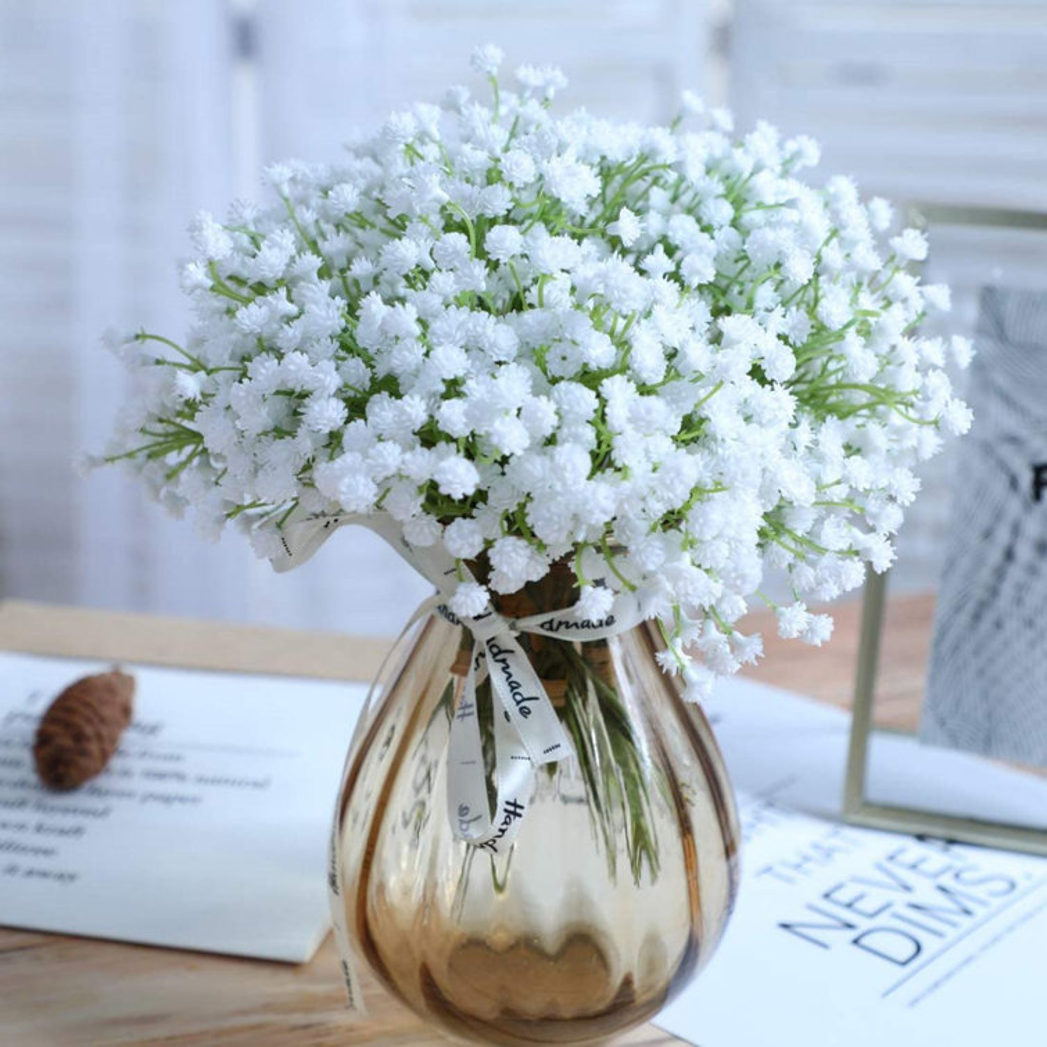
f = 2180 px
Of the flower cluster and pixel column 115, row 867, the shallower in depth is the flower cluster.
The estimated depth of pixel column 558, row 709 from the camera is 65.1 centimeters.
The image puts the pine cone at a depth of 83.8 centimeters.
Relative to the camera, pixel column 149, row 735 sits at a depth of 87.7 centimeters.
The z-distance from the camera to pixel column 135, row 881 is 76.9 centimeters.
